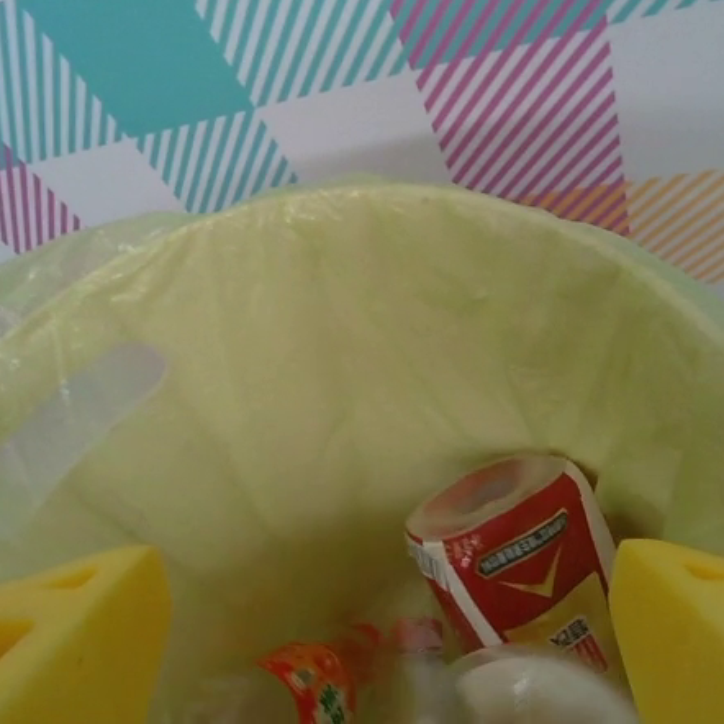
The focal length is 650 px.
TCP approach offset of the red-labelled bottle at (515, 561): 3.6 in
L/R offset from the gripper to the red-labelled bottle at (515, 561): Right: 1.8 in
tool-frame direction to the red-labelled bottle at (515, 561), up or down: Down
